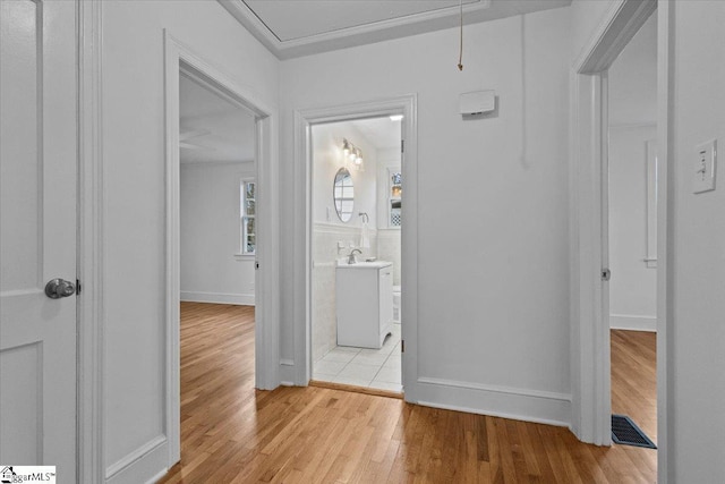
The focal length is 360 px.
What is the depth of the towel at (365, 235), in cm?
467.4
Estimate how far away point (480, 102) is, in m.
2.285
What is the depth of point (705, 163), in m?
0.892
